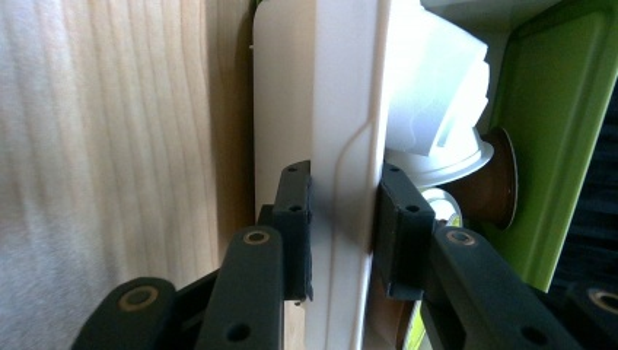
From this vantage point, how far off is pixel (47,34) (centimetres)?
around 6.2 centimetres
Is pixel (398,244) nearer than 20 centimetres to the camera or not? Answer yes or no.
yes
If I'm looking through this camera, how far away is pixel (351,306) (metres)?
around 0.091 metres
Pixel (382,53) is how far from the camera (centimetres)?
around 7.3 centimetres
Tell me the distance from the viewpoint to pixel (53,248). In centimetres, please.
around 6.9 centimetres
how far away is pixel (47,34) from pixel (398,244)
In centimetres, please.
around 8.4 centimetres
